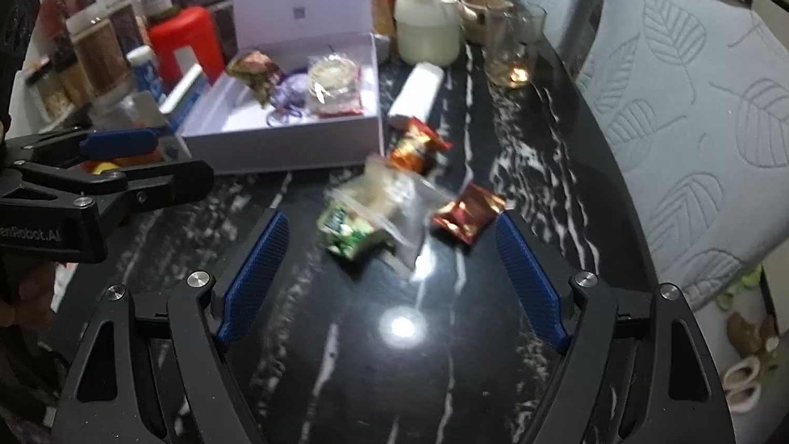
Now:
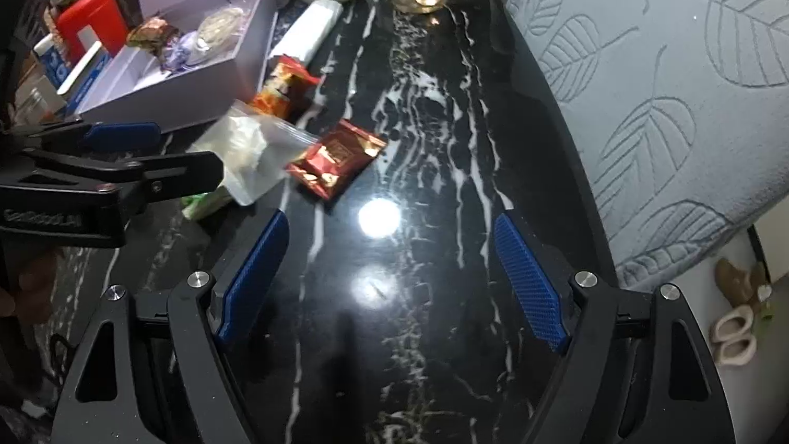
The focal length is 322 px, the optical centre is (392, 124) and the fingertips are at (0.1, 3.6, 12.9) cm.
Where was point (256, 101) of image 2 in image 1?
[395, 157]
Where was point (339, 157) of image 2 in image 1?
[475, 211]
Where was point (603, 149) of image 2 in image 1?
[654, 211]
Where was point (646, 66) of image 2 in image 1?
[690, 148]
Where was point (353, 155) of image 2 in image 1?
[484, 211]
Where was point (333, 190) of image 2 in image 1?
[473, 238]
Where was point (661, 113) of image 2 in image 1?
[699, 185]
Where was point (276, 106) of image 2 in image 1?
[414, 164]
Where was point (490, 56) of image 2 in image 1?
[572, 133]
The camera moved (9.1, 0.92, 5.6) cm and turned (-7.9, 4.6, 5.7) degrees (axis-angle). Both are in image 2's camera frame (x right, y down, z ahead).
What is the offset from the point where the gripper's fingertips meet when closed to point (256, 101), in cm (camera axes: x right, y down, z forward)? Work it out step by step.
Match in image 1: (395, 157)
Lens distortion: too large to triangulate
Depth by eye ≈ 24.6 cm
Right of the camera ≈ -11.1 cm
Down from the camera ≈ -1.8 cm
From the fingertips = (right, down, depth) - fingertips = (-11.1, -1.8, 24.6) - (0.1, 3.6, 12.9) = (-11.2, -5.4, 11.7) cm
Between the fingers? no
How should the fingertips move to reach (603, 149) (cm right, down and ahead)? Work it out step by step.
Match in image 1: (654, 211)
Lens distortion: too large to triangulate
Depth by eye ≈ 24.2 cm
Right of the camera ≈ 18.8 cm
Down from the camera ≈ 2.3 cm
From the fingertips = (right, down, depth) - fingertips = (18.8, 2.3, 24.2) - (0.1, 3.6, 12.9) = (18.7, -1.3, 11.3) cm
Between the fingers? no
